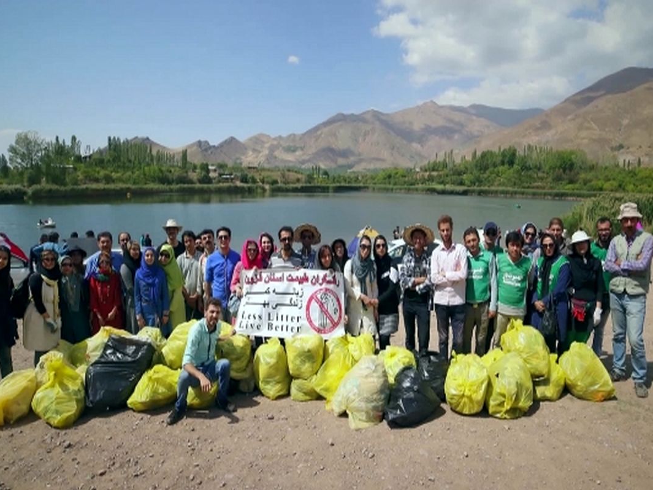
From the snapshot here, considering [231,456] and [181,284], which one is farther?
[181,284]

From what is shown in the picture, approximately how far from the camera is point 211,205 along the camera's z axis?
175 feet

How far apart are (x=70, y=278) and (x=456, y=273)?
430cm

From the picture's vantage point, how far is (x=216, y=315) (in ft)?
13.9

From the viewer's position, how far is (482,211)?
4896 cm

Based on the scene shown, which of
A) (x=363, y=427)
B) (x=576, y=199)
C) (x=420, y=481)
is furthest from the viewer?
(x=576, y=199)

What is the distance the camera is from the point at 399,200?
7009cm

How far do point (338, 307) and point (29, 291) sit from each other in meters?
3.40

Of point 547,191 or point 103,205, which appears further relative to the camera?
point 547,191

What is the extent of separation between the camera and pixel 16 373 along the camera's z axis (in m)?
4.22

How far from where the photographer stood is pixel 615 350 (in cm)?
486

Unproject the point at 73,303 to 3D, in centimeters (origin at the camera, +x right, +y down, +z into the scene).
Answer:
(-290, 67, 494)

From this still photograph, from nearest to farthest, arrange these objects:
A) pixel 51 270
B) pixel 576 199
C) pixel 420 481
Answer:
pixel 420 481 → pixel 51 270 → pixel 576 199

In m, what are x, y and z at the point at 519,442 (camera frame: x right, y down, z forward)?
(1.63, 1.67, 3.74)

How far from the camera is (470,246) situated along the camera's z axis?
4987mm

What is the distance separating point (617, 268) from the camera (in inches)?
187

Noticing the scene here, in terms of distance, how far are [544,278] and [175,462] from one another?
4101mm

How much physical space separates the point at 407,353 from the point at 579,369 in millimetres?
1656

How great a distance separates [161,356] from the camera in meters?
4.60

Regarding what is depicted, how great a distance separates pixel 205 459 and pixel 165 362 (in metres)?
1.32

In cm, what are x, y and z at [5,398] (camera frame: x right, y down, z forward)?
(-298, 143, 400)

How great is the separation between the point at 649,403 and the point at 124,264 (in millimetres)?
5920

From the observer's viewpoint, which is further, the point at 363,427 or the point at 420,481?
the point at 363,427
